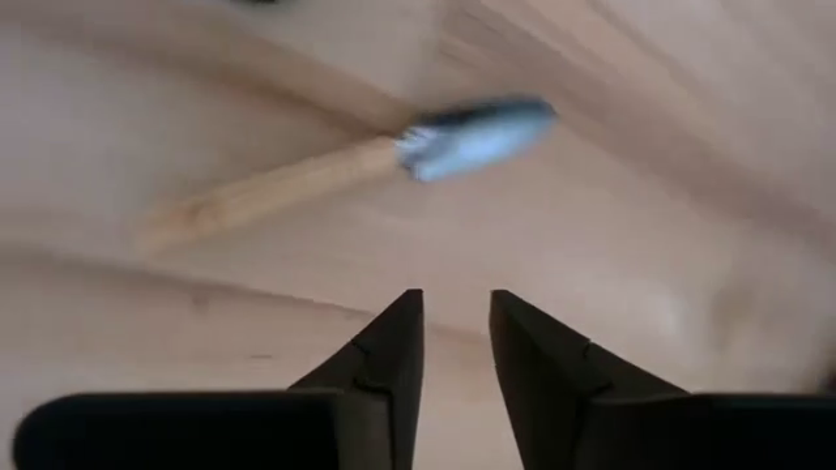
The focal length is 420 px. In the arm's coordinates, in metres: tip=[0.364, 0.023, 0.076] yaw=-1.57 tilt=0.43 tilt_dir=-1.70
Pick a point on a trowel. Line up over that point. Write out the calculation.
Trowel: at (353, 163)
Going straight down, the gripper lands at: (362, 213)
Error right in the image ≈ -0.007 m
Error up in the image ≈ 0.025 m
Image right, in the arm's axes = (cos(yaw), sin(yaw)) = (cos(-1.57), sin(-1.57)) = (0.001, -1.000)
Image up, in the arm's axes = (-sin(yaw), cos(yaw)) = (1.000, 0.001)
Move = error right × image right + error up × image up = -0.007 × (0.001, -1.000) + 0.025 × (1.000, 0.001) = (0.025, 0.007) m
Goal = tip + move = (0.364, 0.023) + (0.025, 0.007) = (0.389, 0.030) m
Length of the move = √(0.025² + 0.007²) = 0.026 m
Lined up already (within 0.02 m)? 0.026 ≥ 0.02, so no
